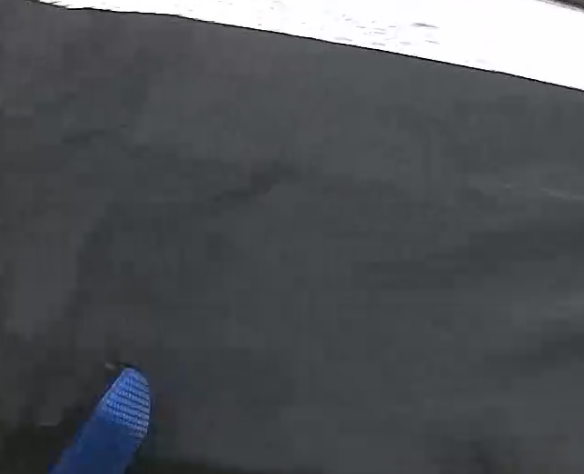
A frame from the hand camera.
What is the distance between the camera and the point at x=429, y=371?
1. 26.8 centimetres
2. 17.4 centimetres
2
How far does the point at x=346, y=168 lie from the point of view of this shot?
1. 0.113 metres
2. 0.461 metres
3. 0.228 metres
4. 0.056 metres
3
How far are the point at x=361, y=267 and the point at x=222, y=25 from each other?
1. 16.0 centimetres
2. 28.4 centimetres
1
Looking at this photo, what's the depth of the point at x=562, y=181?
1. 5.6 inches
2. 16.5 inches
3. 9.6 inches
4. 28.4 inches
3
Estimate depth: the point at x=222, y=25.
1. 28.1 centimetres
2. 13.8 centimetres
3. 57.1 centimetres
1
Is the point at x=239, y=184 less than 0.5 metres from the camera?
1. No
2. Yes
2
